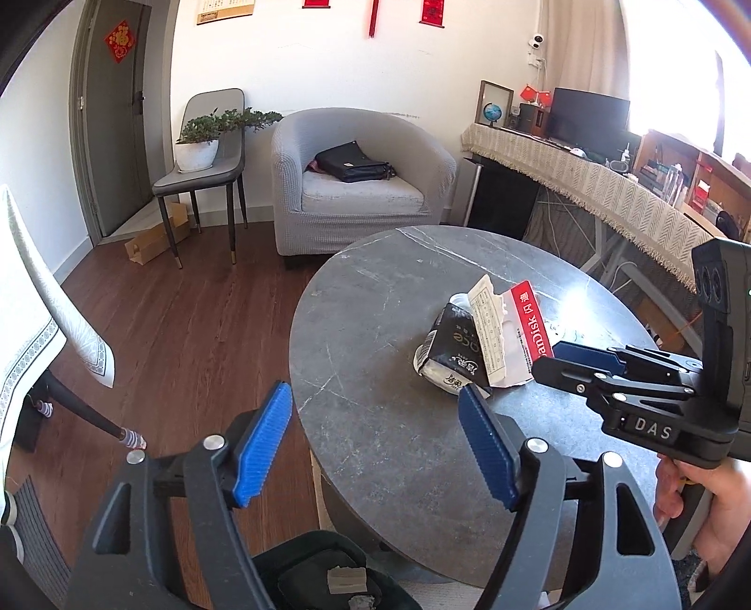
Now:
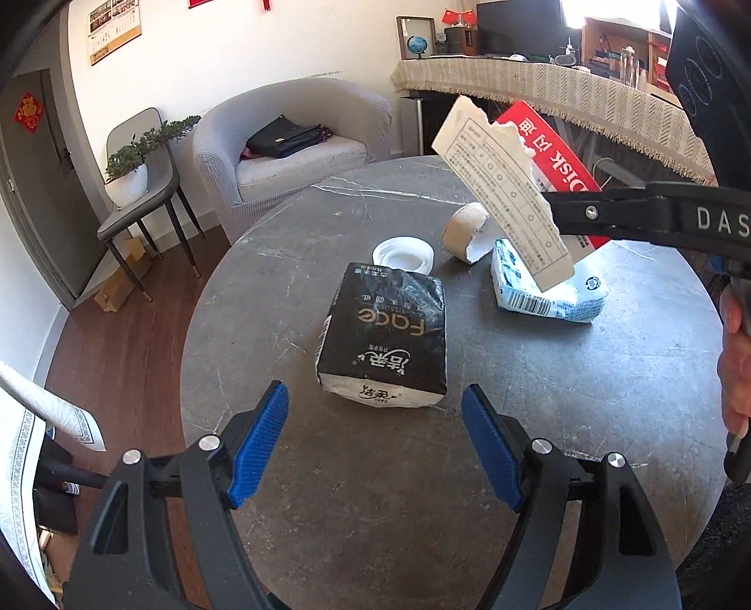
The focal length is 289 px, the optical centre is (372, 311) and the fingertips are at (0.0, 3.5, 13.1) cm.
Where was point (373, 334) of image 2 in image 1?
[460, 349]
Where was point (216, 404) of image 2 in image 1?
[325, 369]
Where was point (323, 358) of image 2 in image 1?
[431, 353]
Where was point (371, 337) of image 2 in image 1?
[459, 350]
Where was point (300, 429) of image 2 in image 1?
[392, 398]
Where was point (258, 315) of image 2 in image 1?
[360, 316]
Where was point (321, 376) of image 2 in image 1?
[429, 362]
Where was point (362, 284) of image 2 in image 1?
[456, 318]
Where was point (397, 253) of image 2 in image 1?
[467, 304]
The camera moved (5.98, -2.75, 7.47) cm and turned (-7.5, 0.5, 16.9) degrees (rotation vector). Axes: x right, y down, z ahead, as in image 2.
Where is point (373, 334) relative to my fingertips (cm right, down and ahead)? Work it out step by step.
In image 1: (460, 349)
Lens distortion: small
With the camera's turn undone = (460, 349) rotated by (7.5, -0.5, -16.9) degrees = (459, 285)
Shift in x = 459 − 373 = 86 px
Pixels from centre = 459 − 372 = 87 px
Depth = (focal length × move right − pixels from centre × move ahead) ÷ shift = (289 × 5.98 − 87 × 7.47) ÷ 86 = (1728.22 − 649.89) ÷ 86 = 1078.33 ÷ 86 = 12.5 cm
Right of the camera = (x − centre x) × depth ÷ focal length = (373 − 372) × 12.5 ÷ 289 = 0.0 cm
Down from the camera = (y − centre y) × depth ÷ focal length = (334 − 311) × 12.5 ÷ 289 = 1.0 cm
Offset = (right, down, depth) − fingertips = (0.0, 1.0, 12.5) − (0.0, 3.5, 13.1) = (0.0, -2.5, -0.6) cm
Would the fingertips close on that exact spot? no
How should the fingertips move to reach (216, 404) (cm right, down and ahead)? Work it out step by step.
In image 1: (325, 369)
Lens distortion: too large to triangulate
Depth ≈ 13.7 cm
Right of the camera ≈ -8.6 cm
Down from the camera ≈ 5.1 cm
Offset = (right, down, depth) − fingertips = (-8.6, 5.1, 13.7) − (0.0, 3.5, 13.1) = (-8.6, 1.6, 0.6) cm
Would the fingertips close on that exact spot? no
